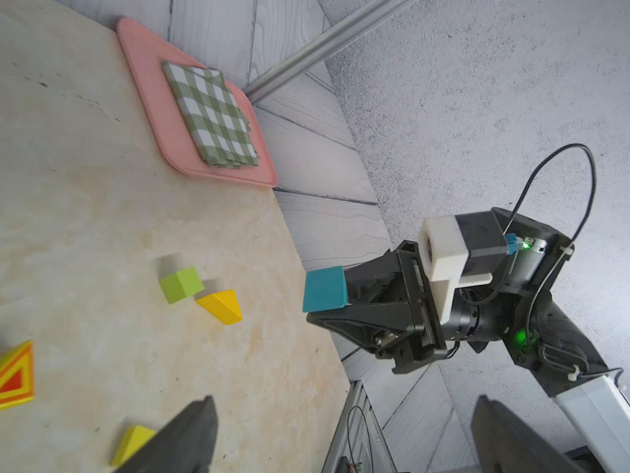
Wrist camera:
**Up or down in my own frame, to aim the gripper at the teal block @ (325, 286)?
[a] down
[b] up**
[a] down

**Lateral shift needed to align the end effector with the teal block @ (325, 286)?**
Left: 8 millimetres.

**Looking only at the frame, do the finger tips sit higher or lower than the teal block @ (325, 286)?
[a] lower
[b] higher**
[a] lower

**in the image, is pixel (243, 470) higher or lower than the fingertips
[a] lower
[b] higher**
[a] lower

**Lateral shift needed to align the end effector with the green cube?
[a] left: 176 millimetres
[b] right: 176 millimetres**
[a] left: 176 millimetres

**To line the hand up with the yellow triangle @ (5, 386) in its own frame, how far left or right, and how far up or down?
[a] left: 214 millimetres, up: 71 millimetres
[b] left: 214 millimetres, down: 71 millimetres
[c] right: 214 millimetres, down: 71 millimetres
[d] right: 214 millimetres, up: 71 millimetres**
[b] left: 214 millimetres, down: 71 millimetres

